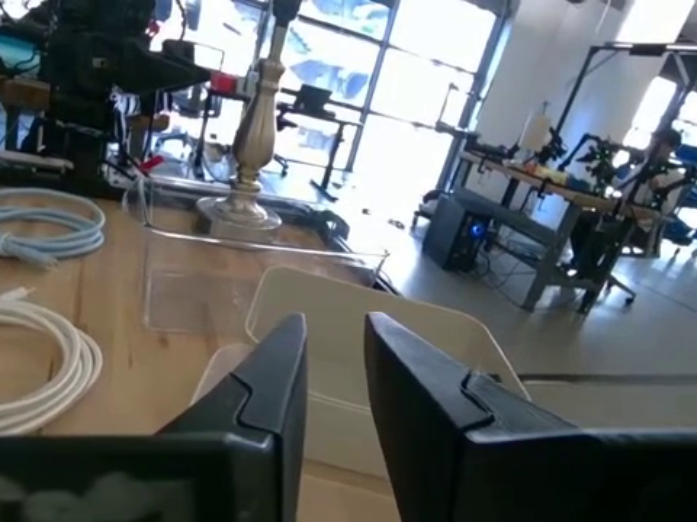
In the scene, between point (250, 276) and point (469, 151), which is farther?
point (469, 151)

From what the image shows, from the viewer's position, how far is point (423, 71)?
4490 mm

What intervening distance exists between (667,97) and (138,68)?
4.671 meters

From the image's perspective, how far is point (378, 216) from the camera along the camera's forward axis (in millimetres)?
4325

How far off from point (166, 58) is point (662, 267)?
539.8cm

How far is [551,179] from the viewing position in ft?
11.040

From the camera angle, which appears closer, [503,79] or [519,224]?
[519,224]

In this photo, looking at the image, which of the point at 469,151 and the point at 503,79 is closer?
the point at 469,151

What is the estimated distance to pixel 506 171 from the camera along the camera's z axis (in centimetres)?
346.0

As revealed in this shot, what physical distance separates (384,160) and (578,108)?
5.574 feet

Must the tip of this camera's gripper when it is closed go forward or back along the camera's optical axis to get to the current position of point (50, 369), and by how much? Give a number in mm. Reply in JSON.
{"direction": "forward", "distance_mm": 211}

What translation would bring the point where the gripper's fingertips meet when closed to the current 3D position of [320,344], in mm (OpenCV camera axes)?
(-26, 57, 320)

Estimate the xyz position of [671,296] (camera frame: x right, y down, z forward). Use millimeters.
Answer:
(2768, 307, 4360)

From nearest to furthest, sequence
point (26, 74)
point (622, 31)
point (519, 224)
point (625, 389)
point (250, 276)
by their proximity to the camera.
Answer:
point (250, 276), point (26, 74), point (625, 389), point (519, 224), point (622, 31)

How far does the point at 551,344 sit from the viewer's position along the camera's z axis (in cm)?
290.6

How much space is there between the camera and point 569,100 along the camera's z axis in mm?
3989

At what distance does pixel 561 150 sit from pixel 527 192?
1.246 feet

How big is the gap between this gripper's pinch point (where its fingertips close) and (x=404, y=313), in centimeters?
30.8

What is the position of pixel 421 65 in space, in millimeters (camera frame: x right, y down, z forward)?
(667, -1809, 4469)

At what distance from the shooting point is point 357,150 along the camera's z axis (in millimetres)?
4643

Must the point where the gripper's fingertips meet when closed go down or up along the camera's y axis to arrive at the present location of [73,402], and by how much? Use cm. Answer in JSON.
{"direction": "down", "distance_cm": 7.5}

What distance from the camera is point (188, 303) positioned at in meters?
0.465

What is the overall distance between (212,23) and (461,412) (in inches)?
176.79

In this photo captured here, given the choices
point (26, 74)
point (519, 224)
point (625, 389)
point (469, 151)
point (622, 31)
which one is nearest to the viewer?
point (26, 74)

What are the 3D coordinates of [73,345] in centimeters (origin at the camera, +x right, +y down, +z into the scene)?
(-20.0, 6.2, 32.5)

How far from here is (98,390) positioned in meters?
0.318

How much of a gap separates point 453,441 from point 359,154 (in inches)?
185.93
